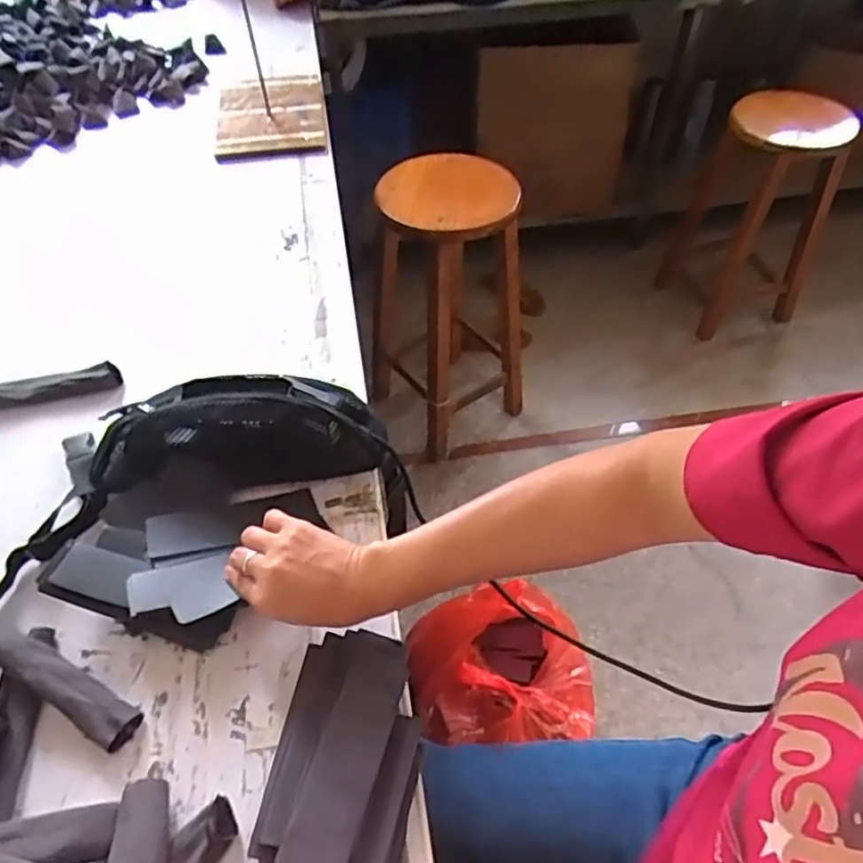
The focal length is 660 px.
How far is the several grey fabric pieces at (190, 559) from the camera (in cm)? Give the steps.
Edges: (183, 512), (183, 625)
Physical span ≈ 9.8 cm
Apparent span = 625 - 512 = 113 px
Depth = focal length * physical span / apparent span = 660 * 9.8 / 113 = 57.2 cm
